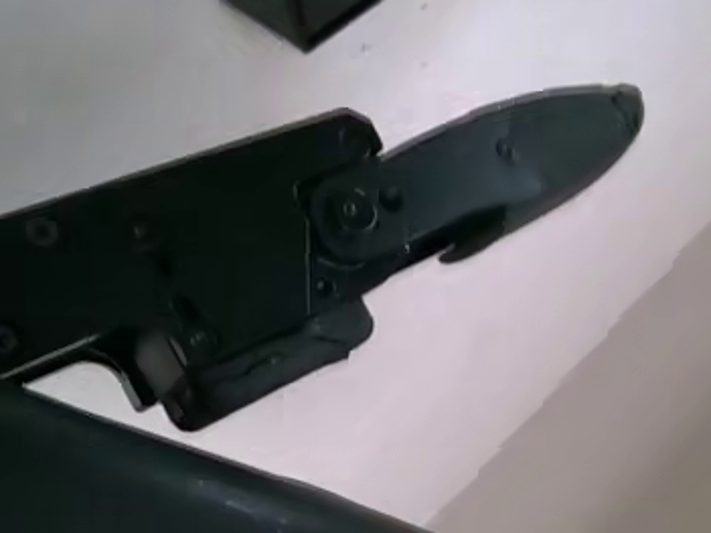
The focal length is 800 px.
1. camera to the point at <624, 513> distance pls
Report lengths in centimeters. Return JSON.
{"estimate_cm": 75.2}
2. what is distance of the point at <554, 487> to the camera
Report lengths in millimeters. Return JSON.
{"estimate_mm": 756}
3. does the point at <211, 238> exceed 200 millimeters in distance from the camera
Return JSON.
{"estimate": false}
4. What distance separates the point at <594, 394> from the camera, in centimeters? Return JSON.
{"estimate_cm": 73.8}
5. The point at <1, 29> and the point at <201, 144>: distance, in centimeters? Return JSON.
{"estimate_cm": 7.0}
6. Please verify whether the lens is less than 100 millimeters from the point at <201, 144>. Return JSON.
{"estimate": false}
